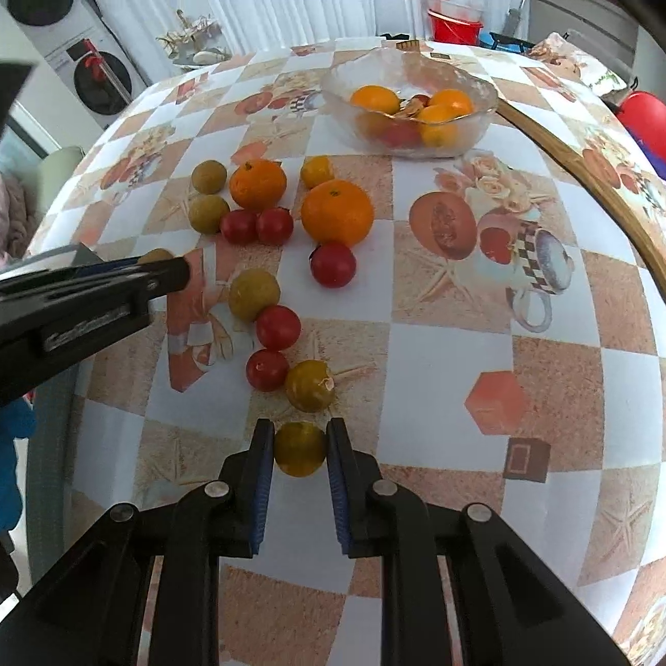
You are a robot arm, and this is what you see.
**Question:** Would a ruler show the red tomato located at (275, 325) as wider than 40 millimetres?
[a] No
[b] Yes
**Answer:** [a] No

